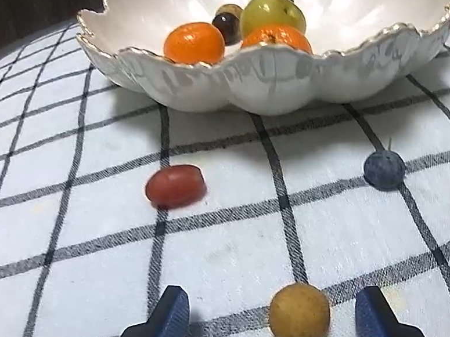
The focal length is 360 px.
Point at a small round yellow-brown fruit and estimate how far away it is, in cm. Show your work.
Location: (299, 308)
Endpoints: (269, 317), (329, 317)
Size in pixels = 329 - 269 = 60 px
True size ≈ 2.0 cm
Depth = focal length · true size / size in pixels = 360 · 2.0 / 60 = 12.0 cm
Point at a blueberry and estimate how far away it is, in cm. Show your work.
Location: (384, 170)
Endpoints: (363, 170), (405, 170)
Size in pixels = 405 - 363 = 42 px
True size ≈ 2.1 cm
Depth = focal length · true size / size in pixels = 360 · 2.1 / 42 = 18.0 cm
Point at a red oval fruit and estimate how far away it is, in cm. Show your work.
Location: (177, 185)
Endpoints: (146, 196), (202, 177)
Size in pixels = √((202 - 146)² + (196 - 177)²) = 59 px
True size ≈ 2.9 cm
Depth = focal length · true size / size in pixels = 360 · 2.9 / 59 = 17.7 cm
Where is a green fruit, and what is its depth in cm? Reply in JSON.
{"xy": [264, 10], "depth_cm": 22.0}
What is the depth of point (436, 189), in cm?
16.7
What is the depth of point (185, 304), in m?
0.118
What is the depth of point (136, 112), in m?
0.230
